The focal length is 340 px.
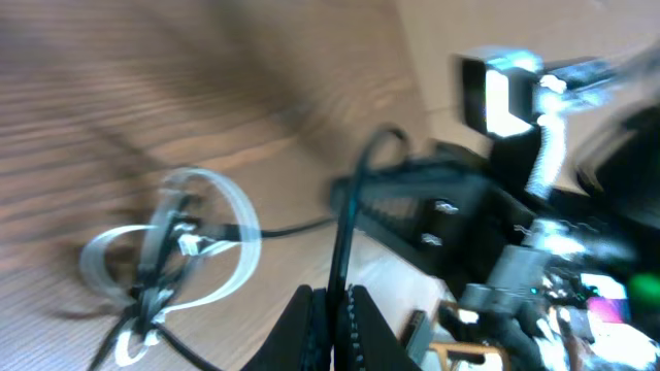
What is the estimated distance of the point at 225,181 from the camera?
351 mm

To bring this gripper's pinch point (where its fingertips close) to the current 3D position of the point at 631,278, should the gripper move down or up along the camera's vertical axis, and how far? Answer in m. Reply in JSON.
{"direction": "down", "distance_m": 0.024}

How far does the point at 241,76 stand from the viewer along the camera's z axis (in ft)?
1.27

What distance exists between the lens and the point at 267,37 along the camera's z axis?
1.416ft

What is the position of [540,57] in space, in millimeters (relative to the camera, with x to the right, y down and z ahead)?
(437, -271, 697)

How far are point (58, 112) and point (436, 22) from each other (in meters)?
0.77

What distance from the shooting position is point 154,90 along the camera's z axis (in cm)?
30.3

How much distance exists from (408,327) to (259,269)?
381 mm

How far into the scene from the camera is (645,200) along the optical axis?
0.577 ft

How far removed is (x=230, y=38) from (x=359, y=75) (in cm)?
28.4

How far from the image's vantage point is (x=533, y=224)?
0.517 feet

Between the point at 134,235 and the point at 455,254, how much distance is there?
0.809 feet

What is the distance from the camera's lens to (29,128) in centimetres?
22.9

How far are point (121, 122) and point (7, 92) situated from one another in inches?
2.71

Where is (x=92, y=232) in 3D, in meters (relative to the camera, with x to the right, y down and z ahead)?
(-0.181, 0.035, 0.250)

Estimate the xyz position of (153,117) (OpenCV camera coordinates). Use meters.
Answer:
(-0.161, -0.061, 0.298)

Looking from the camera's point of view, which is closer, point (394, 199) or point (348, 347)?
point (348, 347)

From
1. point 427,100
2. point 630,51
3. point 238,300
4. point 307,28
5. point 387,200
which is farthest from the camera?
point 427,100

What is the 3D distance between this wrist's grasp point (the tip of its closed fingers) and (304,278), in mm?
341

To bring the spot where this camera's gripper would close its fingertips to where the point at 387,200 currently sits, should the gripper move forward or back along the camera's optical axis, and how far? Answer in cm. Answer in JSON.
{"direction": "forward", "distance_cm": 9.3}

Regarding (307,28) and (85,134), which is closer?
(85,134)

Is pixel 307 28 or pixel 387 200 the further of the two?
pixel 307 28

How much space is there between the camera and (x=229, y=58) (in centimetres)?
37.7

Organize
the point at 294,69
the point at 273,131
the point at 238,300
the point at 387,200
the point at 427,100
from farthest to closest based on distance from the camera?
the point at 427,100 → the point at 294,69 → the point at 273,131 → the point at 238,300 → the point at 387,200

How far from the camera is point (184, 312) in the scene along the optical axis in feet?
0.97

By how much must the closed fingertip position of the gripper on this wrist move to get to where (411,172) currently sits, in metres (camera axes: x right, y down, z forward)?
(0.044, -0.041, 0.088)

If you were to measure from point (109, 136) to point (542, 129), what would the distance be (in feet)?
1.00
